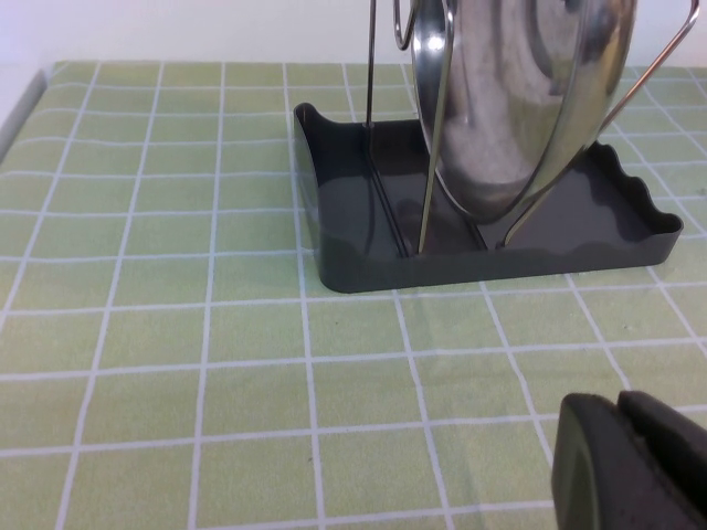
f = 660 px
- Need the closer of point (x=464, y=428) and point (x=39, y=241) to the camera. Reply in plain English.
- Point (x=464, y=428), it seems.
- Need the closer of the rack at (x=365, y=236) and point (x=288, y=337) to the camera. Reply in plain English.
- Point (x=288, y=337), it seems.
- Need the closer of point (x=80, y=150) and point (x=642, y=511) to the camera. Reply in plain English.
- Point (x=642, y=511), it seems.
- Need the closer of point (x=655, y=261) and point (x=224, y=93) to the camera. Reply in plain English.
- Point (x=655, y=261), it seems.
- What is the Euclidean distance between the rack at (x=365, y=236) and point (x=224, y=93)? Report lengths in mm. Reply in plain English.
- Best guess: 212 mm.
